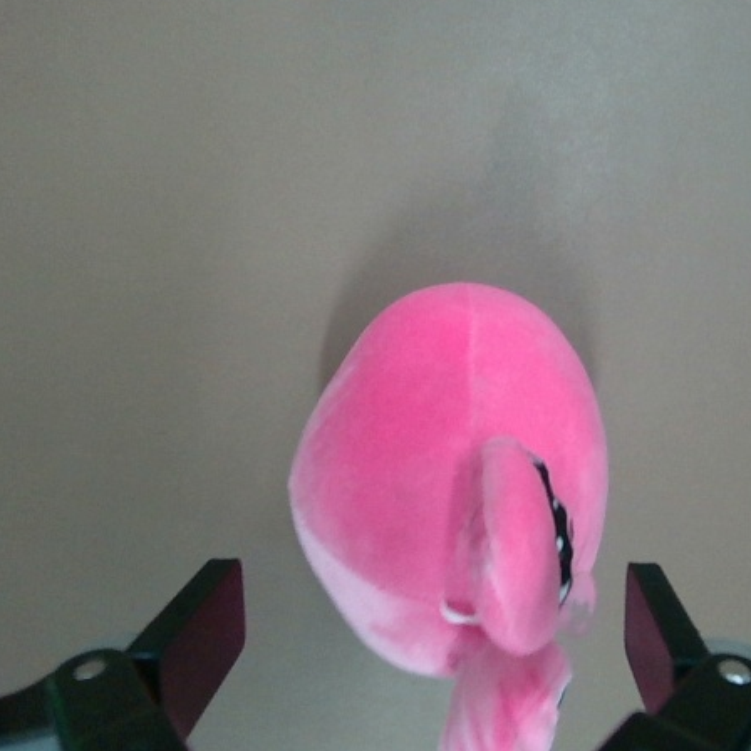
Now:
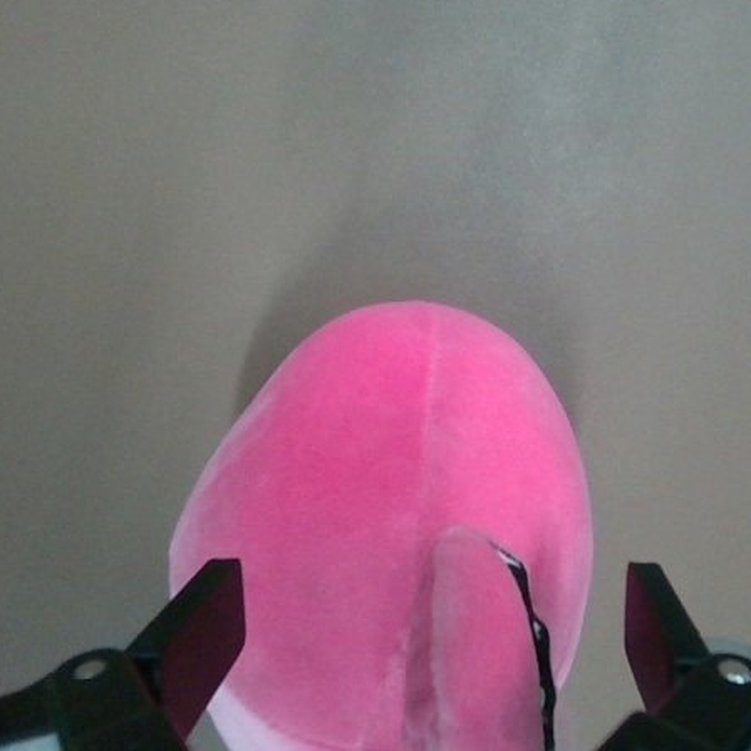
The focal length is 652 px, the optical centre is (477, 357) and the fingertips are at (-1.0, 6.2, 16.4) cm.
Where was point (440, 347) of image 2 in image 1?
[477, 317]
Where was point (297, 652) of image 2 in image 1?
[394, 536]
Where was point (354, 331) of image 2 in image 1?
[411, 309]
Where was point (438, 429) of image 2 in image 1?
[480, 378]
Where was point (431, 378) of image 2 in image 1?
[472, 340]
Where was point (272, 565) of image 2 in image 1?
[371, 480]
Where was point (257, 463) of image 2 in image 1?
[350, 413]
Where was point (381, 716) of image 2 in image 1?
[455, 575]
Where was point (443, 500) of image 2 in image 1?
[487, 427]
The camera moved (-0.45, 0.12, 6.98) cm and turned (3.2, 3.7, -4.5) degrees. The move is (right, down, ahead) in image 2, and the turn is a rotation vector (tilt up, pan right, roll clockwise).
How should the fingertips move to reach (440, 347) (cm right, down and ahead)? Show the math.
In image 1: (477, 317)
Lens distortion: small
Without the rotation = (477, 317) rotated by (-3.2, -3.7, 4.5) degrees = (437, 352)
Parallax in y = 352 − 347 = 5 px, too small to triangulate
Depth by eye ≈ 21.0 cm
Right of the camera = (x − centre x) × depth / focal length = (440 − 477) × 21.0 / 652 = -1.2 cm
Down from the camera = (y − centre y) × depth / focal length = (347 − 357) × 21.0 / 652 = -0.3 cm
From the fingertips = (right, down, depth) − fingertips = (-1.2, -0.3, 21.0) − (-1.0, 6.2, 16.4) = (-0.2, -6.5, 4.6) cm
If I closed now, would that point be between the fingertips? no
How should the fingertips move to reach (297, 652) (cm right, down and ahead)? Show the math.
In image 1: (394, 536)
Lens distortion: small
Without the rotation = (394, 536) rotated by (-3.2, -3.7, 4.5) degrees = (333, 569)
Parallax in y = 569 − 652 = -83 px
Pixels from centre = 569 − 357 = 212 px
Depth = (focal length × move down − pixels from centre × move ahead) / parallax = (652 × 0.12 − 212 × 6.98) / (-83) = (78.24 − 1479.76) / (-83) = -1401.52 / (-83) = 16.9 cm
Right of the camera = (x − centre x) × depth / focal length = (297 − 477) × 16.9 / 652 = -4.7 cm
Down from the camera = (y − centre y) × depth / focal length = (652 − 357) × 16.9 / 652 = 7.6 cm
From the fingertips = (right, down, depth) − fingertips = (-4.7, 7.6, 16.9) − (-1.0, 6.2, 16.4) = (-3.7, 1.4, 0.5) cm
If I closed now, would that point be between the fingertips? maybe
